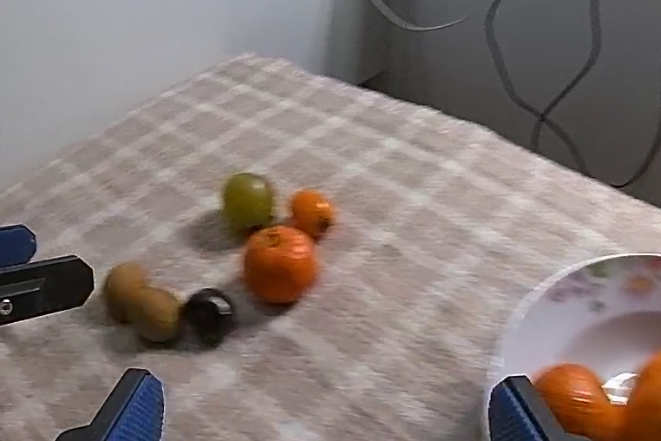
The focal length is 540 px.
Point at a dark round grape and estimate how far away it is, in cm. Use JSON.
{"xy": [210, 309], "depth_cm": 24.0}
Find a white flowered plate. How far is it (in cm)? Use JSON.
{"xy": [605, 313], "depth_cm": 21.7}
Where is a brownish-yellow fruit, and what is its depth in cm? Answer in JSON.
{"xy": [127, 278], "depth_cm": 25.6}
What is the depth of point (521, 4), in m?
0.525
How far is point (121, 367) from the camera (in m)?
0.234
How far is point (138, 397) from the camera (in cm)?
10.3
